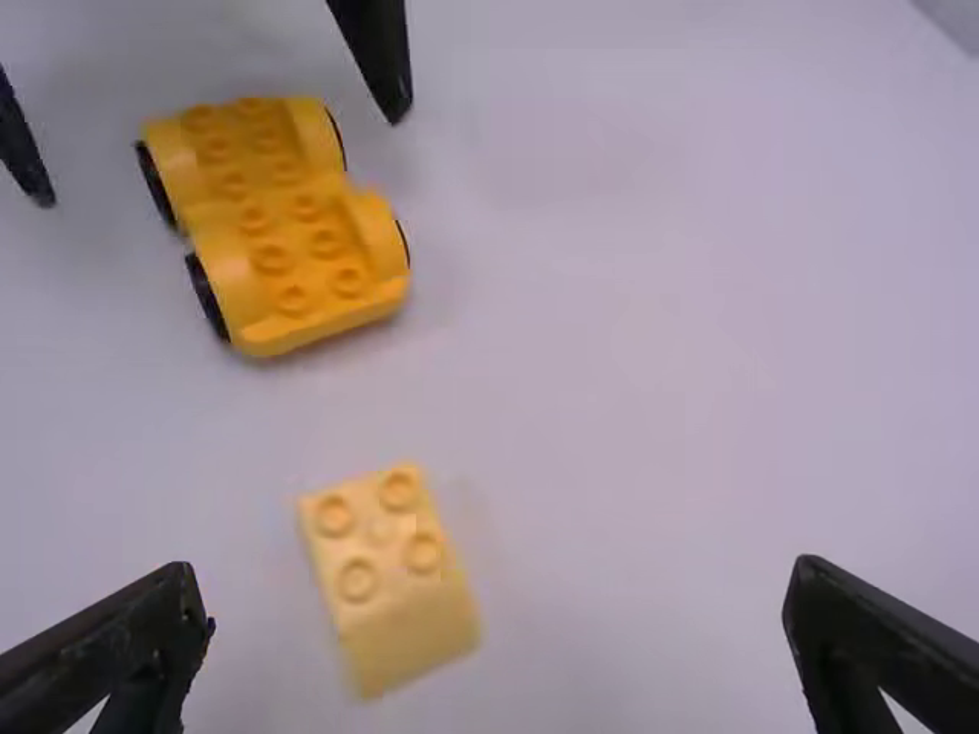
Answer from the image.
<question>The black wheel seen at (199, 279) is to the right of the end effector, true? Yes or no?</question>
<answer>no</answer>
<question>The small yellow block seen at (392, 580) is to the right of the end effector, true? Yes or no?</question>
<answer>no</answer>
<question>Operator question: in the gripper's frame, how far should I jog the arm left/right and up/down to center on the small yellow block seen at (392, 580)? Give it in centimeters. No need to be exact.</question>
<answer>Move the gripper 2 centimeters to the left and 3 centimeters down.</answer>
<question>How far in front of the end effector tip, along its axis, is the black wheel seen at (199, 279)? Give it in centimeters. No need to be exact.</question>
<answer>It's 9 centimeters.</answer>
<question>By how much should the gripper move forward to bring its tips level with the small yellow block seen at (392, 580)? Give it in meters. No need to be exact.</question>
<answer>0.03 meters ahead.</answer>
